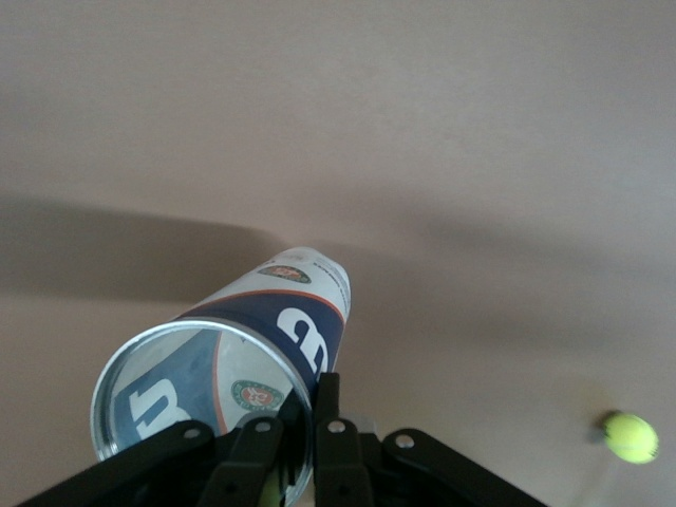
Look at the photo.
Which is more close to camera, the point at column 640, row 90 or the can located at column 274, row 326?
The can located at column 274, row 326.

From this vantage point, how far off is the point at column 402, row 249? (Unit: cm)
About 42.8 centimetres.

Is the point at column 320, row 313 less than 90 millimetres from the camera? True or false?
False.

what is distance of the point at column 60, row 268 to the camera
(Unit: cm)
About 33.2 centimetres.

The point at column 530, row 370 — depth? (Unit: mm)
About 563 millimetres.

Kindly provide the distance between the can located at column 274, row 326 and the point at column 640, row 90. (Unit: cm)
About 51.0 centimetres.

